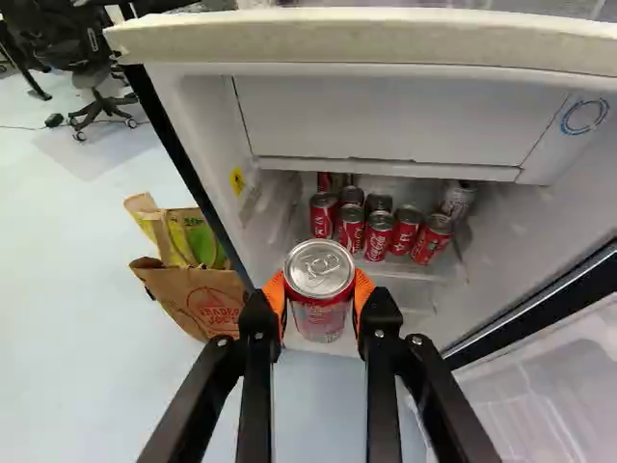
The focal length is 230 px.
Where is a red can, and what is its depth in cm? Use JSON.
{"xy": [380, 224], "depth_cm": 42.9}
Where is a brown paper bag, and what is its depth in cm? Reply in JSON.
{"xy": [202, 299], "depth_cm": 64.9}
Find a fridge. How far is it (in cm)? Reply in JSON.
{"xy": [266, 96], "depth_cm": 23.8}
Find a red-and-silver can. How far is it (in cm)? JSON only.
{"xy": [320, 269], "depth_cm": 17.9}
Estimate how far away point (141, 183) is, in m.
1.390
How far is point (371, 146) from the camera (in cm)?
26.7
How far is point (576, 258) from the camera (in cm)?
24.5
